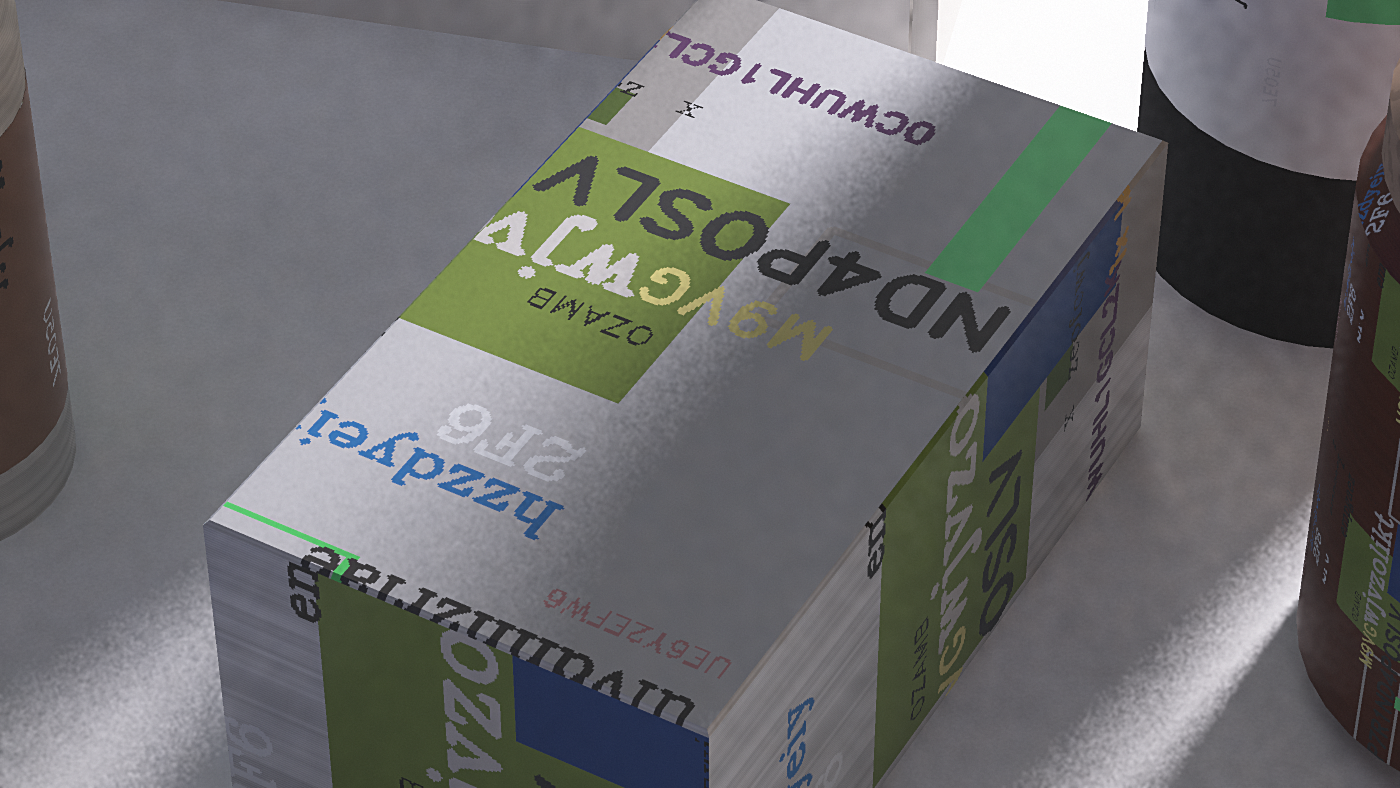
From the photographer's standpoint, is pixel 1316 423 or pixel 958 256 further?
pixel 1316 423

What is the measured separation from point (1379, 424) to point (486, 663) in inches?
5.63

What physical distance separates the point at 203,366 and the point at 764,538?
16.5cm

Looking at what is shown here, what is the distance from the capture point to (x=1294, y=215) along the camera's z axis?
0.75 m

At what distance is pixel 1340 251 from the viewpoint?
29.58 inches

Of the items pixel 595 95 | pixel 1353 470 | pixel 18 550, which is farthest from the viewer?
pixel 595 95

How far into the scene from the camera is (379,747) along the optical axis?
650 mm

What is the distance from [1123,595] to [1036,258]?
0.231 feet

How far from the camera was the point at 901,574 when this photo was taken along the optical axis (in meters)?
0.66

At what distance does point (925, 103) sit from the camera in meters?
0.71

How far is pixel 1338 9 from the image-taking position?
716 mm

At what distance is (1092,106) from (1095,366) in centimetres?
11.8

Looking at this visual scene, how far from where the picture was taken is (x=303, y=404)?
756 millimetres

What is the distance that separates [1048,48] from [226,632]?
0.25 meters

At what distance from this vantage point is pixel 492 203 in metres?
0.80

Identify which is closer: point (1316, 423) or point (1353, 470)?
point (1353, 470)

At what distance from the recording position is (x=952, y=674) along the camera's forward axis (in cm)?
70.1

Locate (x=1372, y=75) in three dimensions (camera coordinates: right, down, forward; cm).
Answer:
(11.6, -5.5, 72.4)

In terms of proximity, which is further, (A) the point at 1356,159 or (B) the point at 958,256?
(A) the point at 1356,159

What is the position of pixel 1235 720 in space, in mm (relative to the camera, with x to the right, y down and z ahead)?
(89, 54, 699)

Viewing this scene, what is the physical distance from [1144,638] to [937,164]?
8.9cm

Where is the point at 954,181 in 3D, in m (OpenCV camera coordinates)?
(0.042, -0.035, 0.697)

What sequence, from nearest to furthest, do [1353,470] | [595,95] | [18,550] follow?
[1353,470] → [18,550] → [595,95]
